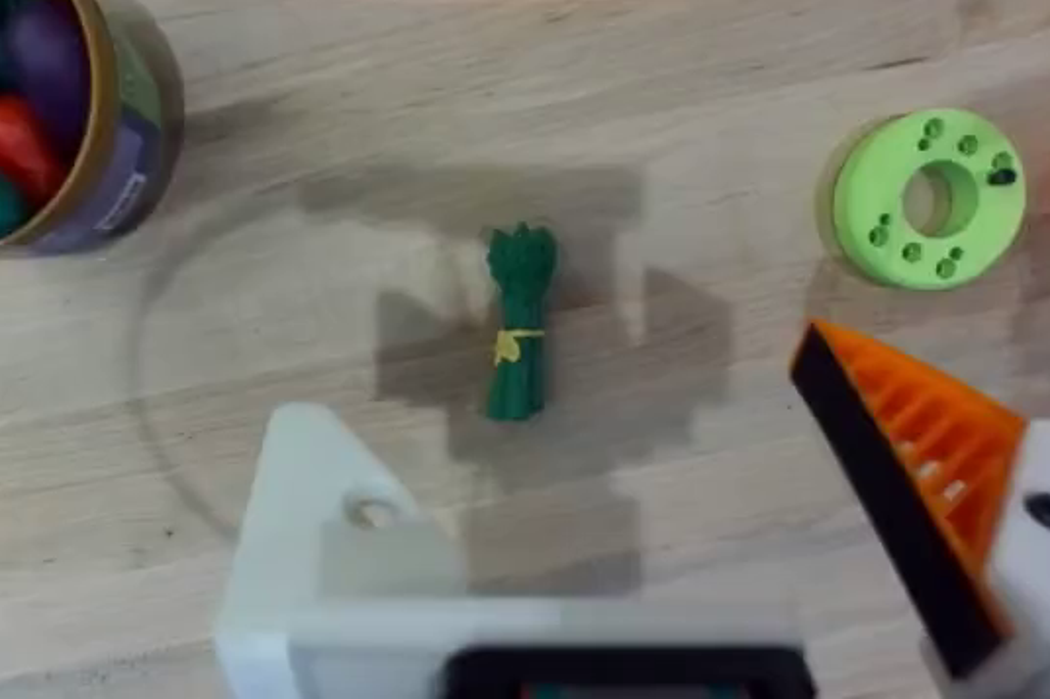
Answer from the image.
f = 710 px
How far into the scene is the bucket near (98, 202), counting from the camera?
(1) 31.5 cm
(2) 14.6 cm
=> 1
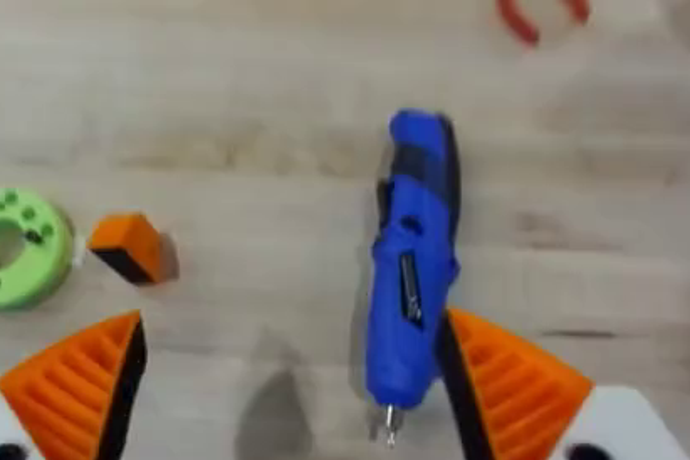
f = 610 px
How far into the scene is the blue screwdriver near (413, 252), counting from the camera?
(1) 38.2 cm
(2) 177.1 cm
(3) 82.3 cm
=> 1
